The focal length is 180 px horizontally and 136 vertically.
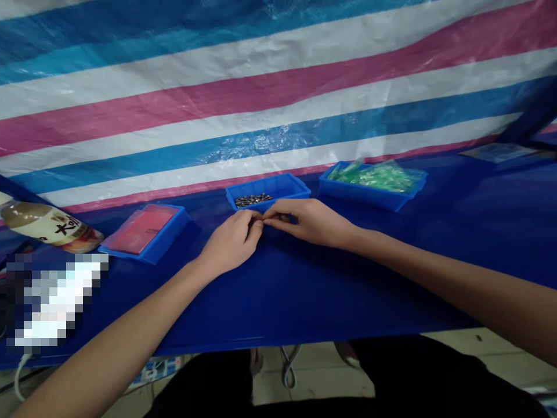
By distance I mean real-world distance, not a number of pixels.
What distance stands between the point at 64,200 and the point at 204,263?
20.46 inches

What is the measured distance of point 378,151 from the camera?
1.619 feet

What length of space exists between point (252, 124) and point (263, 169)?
133 mm

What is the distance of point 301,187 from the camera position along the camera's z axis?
364 mm

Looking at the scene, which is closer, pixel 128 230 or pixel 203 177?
pixel 128 230

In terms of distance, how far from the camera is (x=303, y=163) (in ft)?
1.580

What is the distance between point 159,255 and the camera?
283 millimetres

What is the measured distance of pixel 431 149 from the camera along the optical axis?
0.525 metres

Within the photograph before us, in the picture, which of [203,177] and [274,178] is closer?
[274,178]

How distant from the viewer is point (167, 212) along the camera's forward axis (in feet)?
1.060

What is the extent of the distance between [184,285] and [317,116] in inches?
19.67

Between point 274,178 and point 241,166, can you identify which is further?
point 241,166

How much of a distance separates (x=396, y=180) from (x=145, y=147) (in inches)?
20.42

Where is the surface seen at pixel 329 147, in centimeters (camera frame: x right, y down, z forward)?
(11.7, -19.6, 47.7)

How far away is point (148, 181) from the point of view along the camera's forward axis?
1.415 ft

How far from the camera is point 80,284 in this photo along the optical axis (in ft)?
0.837

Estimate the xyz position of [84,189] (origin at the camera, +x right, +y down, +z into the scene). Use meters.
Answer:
(-0.508, -0.068, 0.390)

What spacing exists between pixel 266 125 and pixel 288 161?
0.391 ft

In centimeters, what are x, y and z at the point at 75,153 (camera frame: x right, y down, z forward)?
(-44.5, -16.2, 32.3)

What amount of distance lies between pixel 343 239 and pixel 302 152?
0.328 m

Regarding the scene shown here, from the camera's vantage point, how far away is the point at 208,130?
39.9 cm
